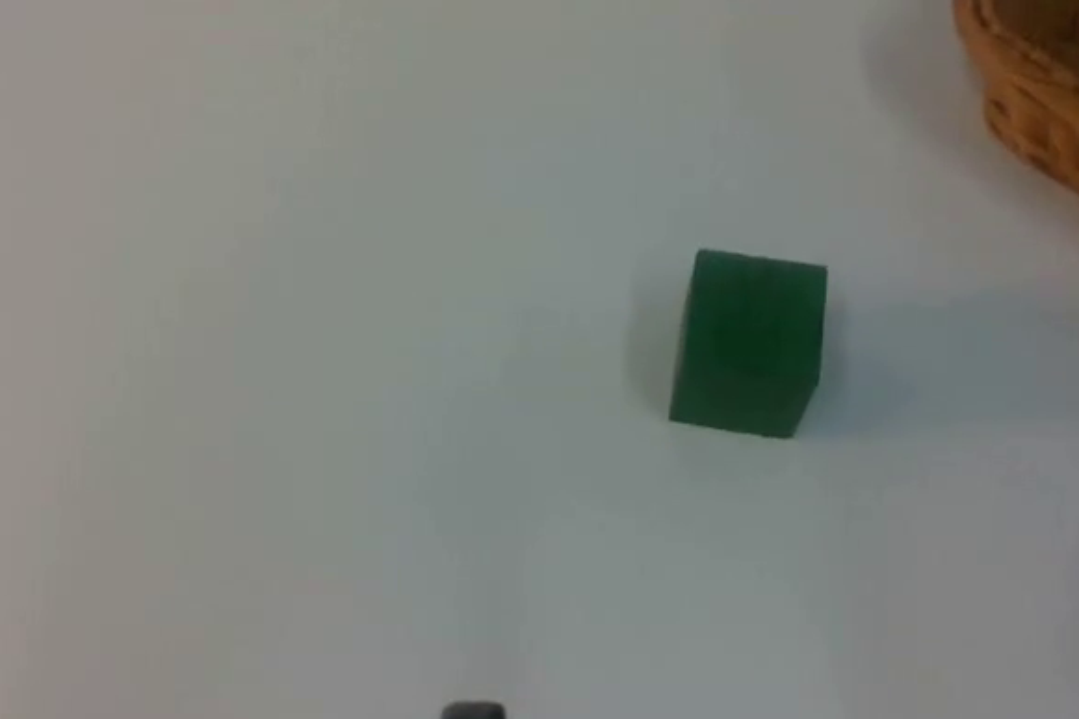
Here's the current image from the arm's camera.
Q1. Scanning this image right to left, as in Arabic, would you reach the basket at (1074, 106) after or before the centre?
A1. before

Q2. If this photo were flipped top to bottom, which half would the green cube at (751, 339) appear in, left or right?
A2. right

